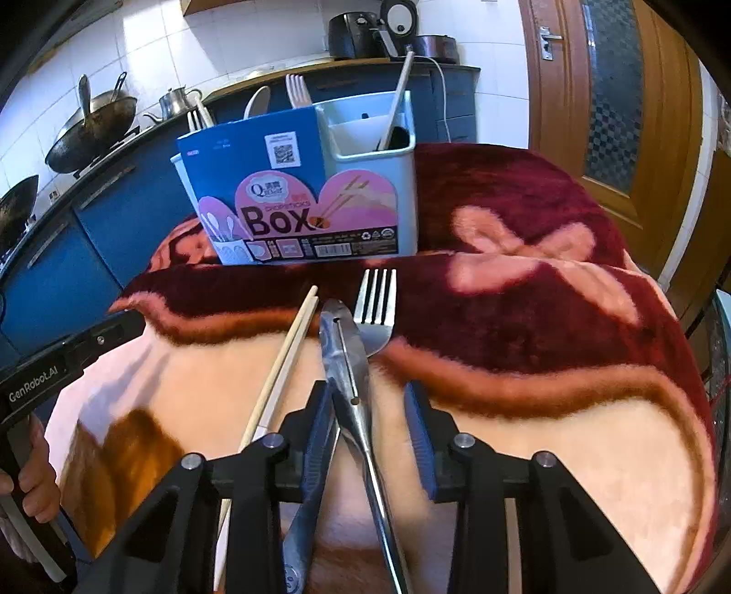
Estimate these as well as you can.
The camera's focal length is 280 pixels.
Find the real distance, not the image one, between the metal fork near column 377, row 311 and the pale utensil holder near column 370, row 183. Answer in m. Roughly is fine. 0.08 meters
Looking at this photo, what's the depth of the pale utensil holder near column 370, row 183, in m? Roughly is fine. 0.16 meters
Work out how far the chopstick near column 395, row 105 is from the camera's viewpoint. Answer in m. Roughly is fine. 0.16 meters
How do the metal fork near column 377, row 311 and the slotted metal peeler near column 343, row 357 compare, which is closer to the camera? The slotted metal peeler
How far are the surface at column 232, row 441 and the surface at column 405, row 279 from each other, in m? Roughly is fine. 0.14 meters
How far off is the surface at column 563, row 362 from whoever took this picture, in m? Roughly is fine. 0.12 meters
Calculate the distance from the slotted metal peeler near column 343, row 357 to the surface at column 322, row 164. Answer in m. Roughly is fine. 0.11 meters
Please determine whether the surface at column 336, row 424 is closer to the camera than the surface at column 377, row 247. Yes or no? Yes
